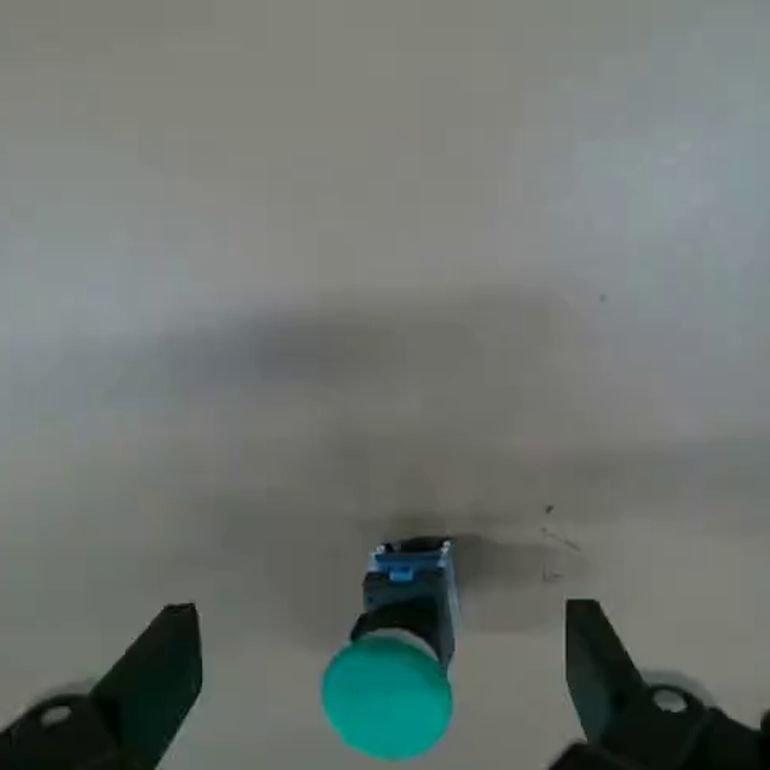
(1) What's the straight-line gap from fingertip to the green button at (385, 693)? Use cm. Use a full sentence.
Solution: The gap from the gripper tips to the green button at (385, 693) is around 4.1 centimeters.
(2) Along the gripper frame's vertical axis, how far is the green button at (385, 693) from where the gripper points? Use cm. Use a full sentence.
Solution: The up/down move of the end effector in its own frame that lines it up with the green button at (385, 693) is 3.6 centimeters down.
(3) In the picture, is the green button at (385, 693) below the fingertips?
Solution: Yes.
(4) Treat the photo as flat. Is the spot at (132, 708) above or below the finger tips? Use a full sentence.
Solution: The spot at (132, 708) appears below the finger tips in the photo.
